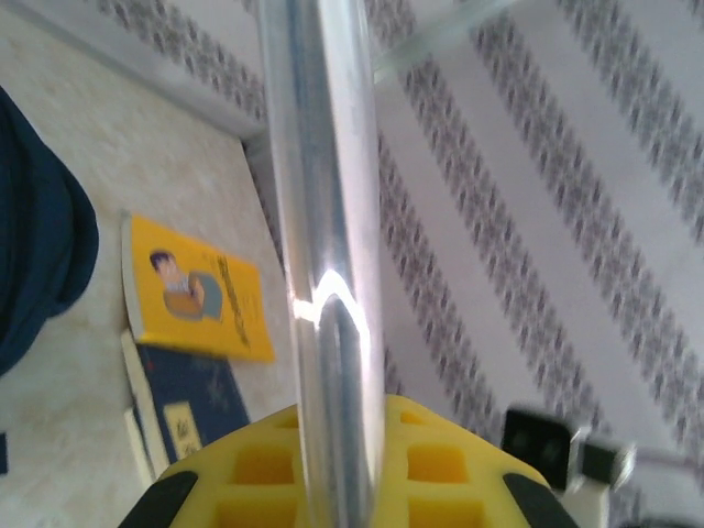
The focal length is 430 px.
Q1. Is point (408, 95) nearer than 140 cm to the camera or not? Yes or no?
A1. yes

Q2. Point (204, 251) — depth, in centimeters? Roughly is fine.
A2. Somewhere near 54 cm.

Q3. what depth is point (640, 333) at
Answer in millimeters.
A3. Somewhere near 600 mm.

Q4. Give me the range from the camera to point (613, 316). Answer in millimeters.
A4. Depth: 614 mm.

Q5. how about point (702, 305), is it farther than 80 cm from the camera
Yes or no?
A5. no

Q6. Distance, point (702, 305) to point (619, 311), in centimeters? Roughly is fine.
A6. ~10 cm

